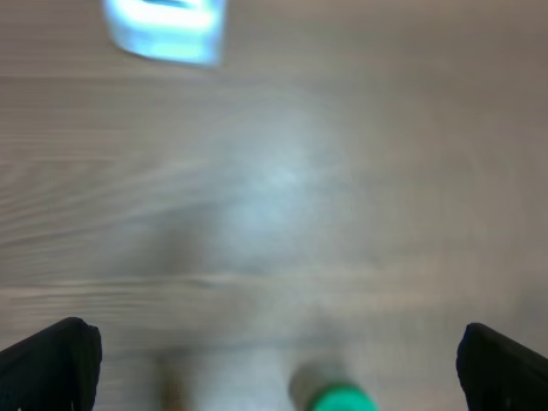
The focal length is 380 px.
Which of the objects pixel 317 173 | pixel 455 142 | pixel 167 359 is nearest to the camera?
pixel 167 359

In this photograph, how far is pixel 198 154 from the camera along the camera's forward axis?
16.11 inches

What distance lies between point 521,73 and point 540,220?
0.186 meters

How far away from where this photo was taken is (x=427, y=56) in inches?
18.11

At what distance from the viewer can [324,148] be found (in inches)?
16.95

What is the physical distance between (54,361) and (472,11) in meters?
0.566

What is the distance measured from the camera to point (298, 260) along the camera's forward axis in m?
0.415

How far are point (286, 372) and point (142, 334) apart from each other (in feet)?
0.509

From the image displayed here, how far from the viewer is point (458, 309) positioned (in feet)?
1.434

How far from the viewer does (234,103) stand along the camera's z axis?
420 mm

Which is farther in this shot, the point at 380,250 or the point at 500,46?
the point at 500,46

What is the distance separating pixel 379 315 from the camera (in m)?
0.423

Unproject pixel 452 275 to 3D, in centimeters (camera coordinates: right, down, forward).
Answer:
(20.7, 8.1, 43.9)

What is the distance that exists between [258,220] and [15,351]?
1.120 feet

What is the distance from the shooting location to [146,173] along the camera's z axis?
39.9 cm

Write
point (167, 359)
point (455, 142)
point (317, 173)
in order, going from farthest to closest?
point (455, 142) > point (317, 173) > point (167, 359)

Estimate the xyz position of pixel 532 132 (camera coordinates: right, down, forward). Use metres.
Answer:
(0.323, -0.092, 0.472)

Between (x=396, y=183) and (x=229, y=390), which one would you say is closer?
(x=229, y=390)

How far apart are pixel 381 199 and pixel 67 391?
1.283 feet

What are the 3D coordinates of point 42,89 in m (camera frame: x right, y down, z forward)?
(-0.239, -0.119, 0.392)

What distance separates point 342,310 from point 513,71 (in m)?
0.369

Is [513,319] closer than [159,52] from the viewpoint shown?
No

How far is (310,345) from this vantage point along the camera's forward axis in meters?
0.408
